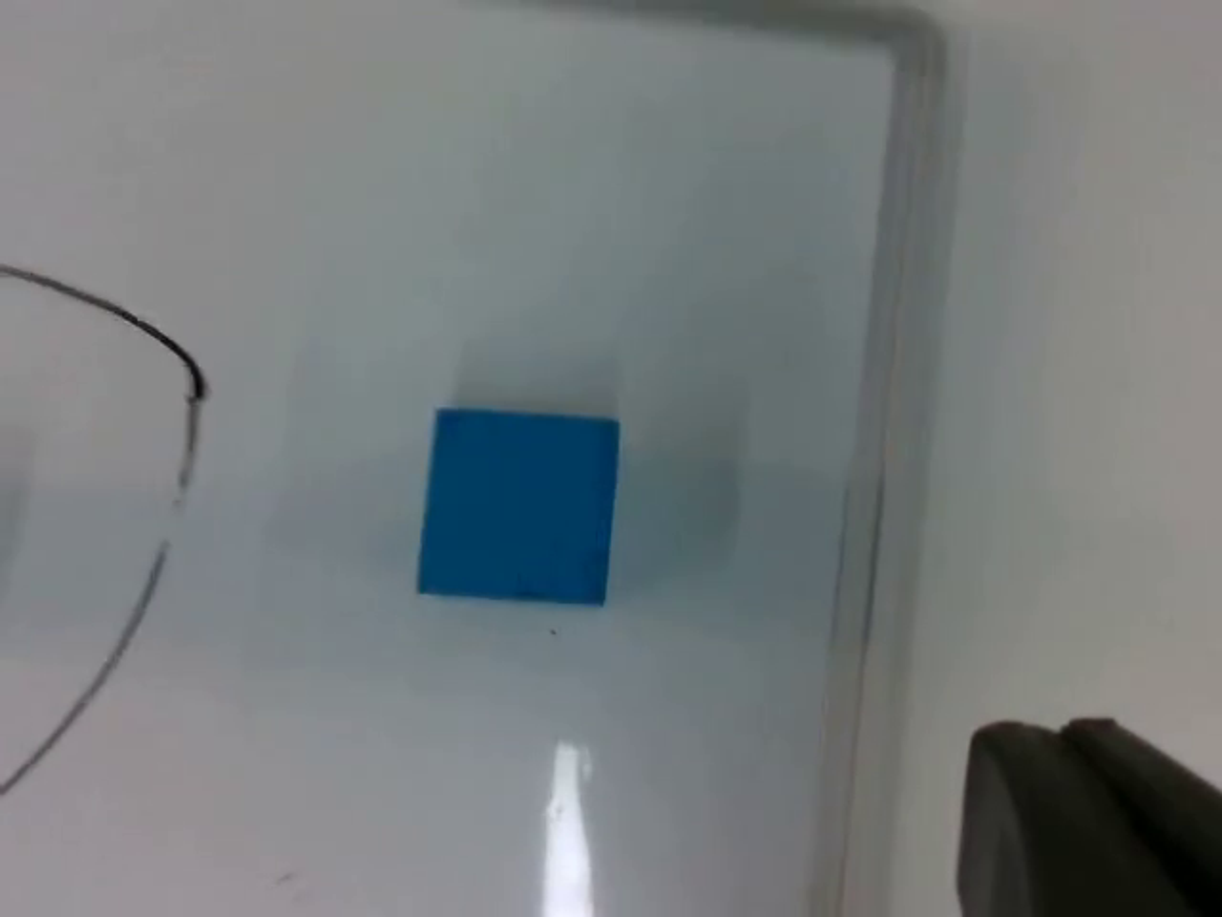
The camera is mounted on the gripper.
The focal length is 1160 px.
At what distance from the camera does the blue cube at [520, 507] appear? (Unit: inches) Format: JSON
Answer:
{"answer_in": 11.8}
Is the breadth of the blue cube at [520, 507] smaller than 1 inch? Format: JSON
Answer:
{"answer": false}
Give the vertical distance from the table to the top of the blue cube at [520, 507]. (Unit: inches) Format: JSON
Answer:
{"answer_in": 2.2}
